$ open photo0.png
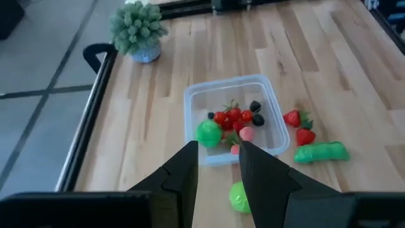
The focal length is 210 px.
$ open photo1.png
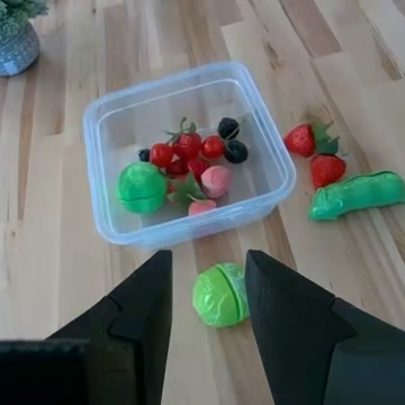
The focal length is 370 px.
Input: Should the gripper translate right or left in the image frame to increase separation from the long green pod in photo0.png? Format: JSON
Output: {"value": "left"}
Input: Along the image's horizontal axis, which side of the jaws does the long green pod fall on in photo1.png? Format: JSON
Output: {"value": "right"}
